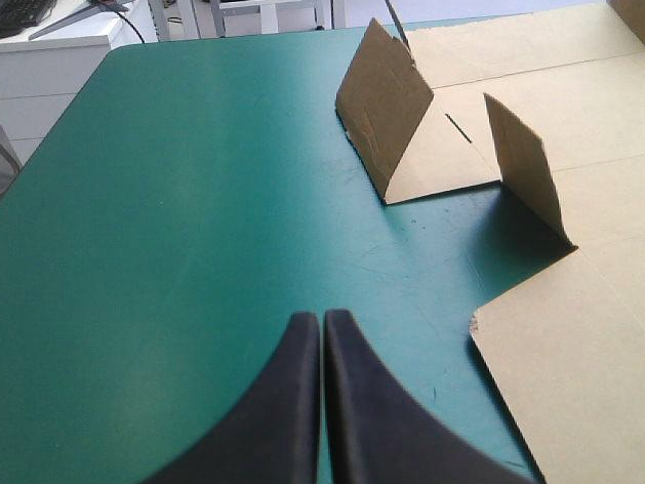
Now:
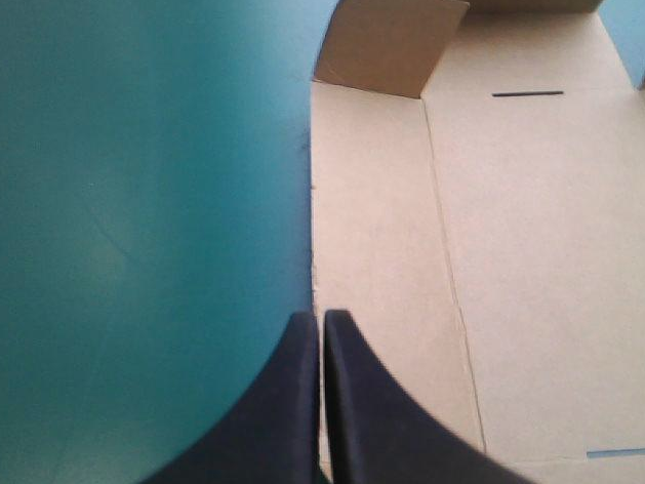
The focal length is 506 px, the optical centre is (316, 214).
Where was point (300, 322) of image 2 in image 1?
on the gripper
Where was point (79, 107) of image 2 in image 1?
[157, 156]
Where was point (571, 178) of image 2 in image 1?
[604, 204]
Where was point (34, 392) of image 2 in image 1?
[81, 358]
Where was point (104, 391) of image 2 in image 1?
[147, 359]
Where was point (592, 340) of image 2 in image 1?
[643, 332]
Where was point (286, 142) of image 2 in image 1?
[332, 178]
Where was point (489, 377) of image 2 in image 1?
[536, 361]
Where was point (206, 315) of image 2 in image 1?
[251, 301]
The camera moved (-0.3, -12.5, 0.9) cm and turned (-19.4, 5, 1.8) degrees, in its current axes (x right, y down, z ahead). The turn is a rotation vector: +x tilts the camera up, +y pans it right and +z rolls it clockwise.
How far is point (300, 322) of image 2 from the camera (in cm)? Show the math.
Match in image 1: it moves with the camera, so can't triangulate
Depth by eye ≈ 10.8 cm
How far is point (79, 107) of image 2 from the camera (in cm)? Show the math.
Match in image 1: (157, 156)
Lens distortion: small
Without the rotation = (157, 156) rotated by (19.4, -5, -1.8) degrees = (82, -31)
Disparity in y = -31 - 107 = -138 px
Pixels from centre = -31 - 214 = -245 px
Depth = (focal length × move down - pixels from centre × move ahead) / disparity = (506 × (-12.5) - (-245) × 0.9) / (-138) = (-6325 - (-220.5)) / (-138) = -6104.5 / (-138) = 44.2 cm
